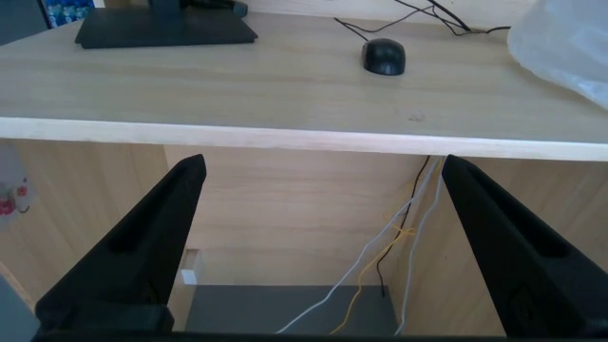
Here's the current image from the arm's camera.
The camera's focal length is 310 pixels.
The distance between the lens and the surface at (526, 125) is 27 cm.
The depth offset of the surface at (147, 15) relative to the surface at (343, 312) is -57 cm.
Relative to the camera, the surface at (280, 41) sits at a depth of 44 cm.
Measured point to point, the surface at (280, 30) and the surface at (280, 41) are 5 cm apart.
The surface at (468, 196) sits 11 cm from the camera.
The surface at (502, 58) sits 45 cm from the camera.
